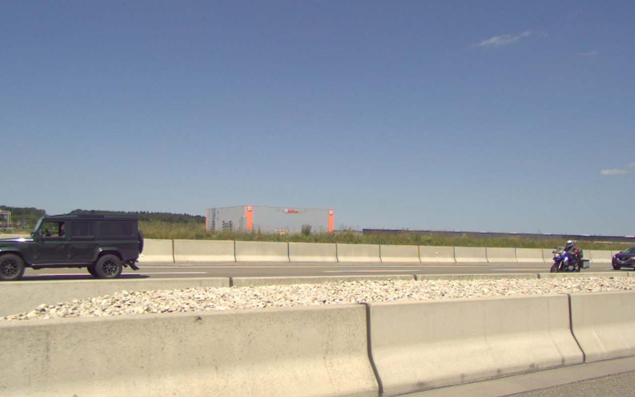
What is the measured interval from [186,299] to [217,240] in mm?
21253

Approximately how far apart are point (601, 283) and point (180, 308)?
772 cm

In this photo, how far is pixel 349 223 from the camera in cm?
3659

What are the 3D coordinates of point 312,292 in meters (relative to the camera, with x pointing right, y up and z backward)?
(-0.07, -1.12, -6.13)

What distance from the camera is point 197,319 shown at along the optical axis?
3.93 meters

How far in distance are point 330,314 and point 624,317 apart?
5478mm

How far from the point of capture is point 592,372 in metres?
5.98

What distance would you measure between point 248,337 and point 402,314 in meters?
1.85

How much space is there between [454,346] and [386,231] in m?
33.6

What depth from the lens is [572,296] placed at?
712 centimetres

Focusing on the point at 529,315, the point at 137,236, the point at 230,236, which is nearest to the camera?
the point at 529,315

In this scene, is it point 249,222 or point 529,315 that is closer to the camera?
point 529,315

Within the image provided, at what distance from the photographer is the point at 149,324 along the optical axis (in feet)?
12.1

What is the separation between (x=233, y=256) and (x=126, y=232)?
1148 cm

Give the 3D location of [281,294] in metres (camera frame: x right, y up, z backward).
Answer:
(-0.43, -1.09, -5.80)

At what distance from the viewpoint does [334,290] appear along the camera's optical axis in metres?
6.34

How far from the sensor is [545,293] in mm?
6758

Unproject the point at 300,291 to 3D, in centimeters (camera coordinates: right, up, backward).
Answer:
(-22, -110, -607)

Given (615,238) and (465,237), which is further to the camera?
(615,238)

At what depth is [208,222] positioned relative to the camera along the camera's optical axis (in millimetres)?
30136

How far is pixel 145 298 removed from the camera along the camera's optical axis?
5291mm

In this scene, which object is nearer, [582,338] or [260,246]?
[582,338]

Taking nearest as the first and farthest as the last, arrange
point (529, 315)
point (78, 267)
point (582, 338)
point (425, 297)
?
point (425, 297), point (529, 315), point (582, 338), point (78, 267)
